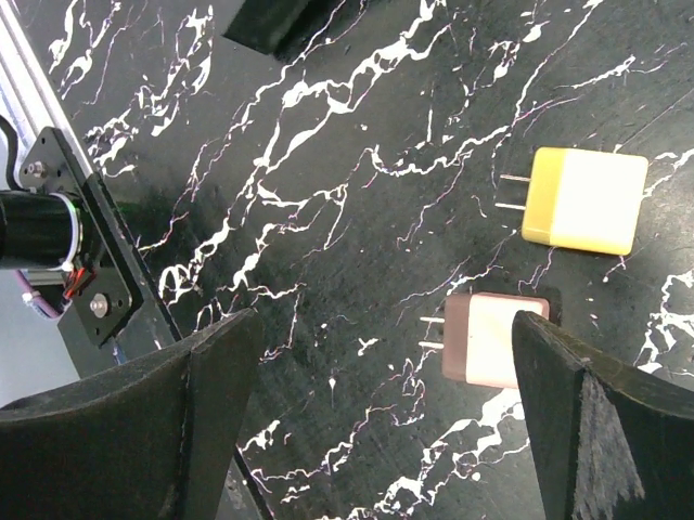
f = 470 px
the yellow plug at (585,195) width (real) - 44 mm.
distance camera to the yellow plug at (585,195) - 191 mm.
